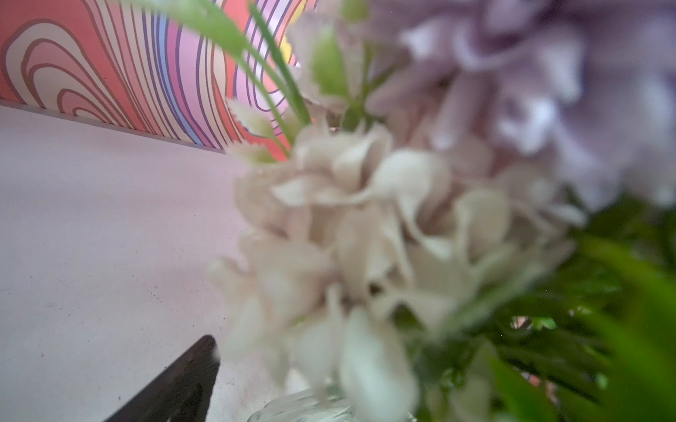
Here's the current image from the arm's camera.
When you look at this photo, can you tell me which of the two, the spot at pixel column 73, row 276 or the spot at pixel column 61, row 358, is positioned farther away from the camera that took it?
The spot at pixel column 73, row 276.

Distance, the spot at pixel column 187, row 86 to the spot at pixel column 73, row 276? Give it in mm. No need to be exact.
Roughly 329 mm.

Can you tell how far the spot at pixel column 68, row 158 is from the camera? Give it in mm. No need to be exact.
Roughly 325 mm.

